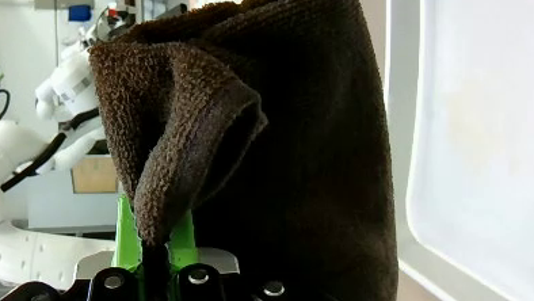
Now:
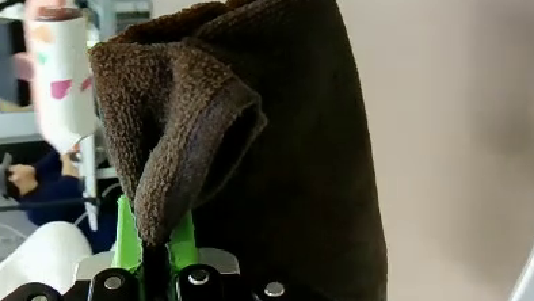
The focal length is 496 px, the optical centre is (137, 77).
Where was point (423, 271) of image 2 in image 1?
hidden
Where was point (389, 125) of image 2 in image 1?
hidden
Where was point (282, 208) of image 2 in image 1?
moved
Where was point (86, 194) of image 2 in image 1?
hidden
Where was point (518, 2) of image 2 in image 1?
out of view
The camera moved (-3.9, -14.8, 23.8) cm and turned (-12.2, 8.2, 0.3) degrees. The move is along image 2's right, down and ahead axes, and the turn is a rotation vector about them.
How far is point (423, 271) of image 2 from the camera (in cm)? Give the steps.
Same point in image 1: hidden, so can't triangulate
Depth by eye ≈ 27.8 cm
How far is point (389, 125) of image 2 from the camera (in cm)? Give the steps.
Same point in image 1: hidden, so can't triangulate
Depth by eye ≈ 31.6 cm
